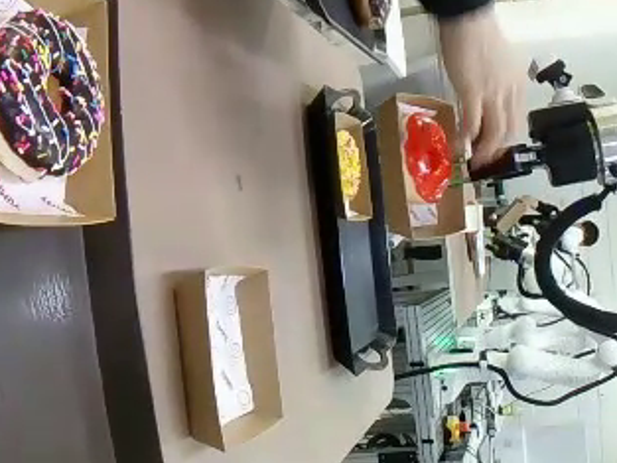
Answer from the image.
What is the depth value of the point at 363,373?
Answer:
About 1.027 meters.
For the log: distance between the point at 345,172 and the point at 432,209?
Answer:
About 0.250 meters.
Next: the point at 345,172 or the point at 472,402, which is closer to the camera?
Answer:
The point at 345,172.
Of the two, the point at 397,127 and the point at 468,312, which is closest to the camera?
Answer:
The point at 397,127.
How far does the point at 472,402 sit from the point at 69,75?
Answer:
About 2.762 meters.
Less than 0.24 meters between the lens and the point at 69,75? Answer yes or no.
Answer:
No.
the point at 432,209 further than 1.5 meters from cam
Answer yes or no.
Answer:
No.
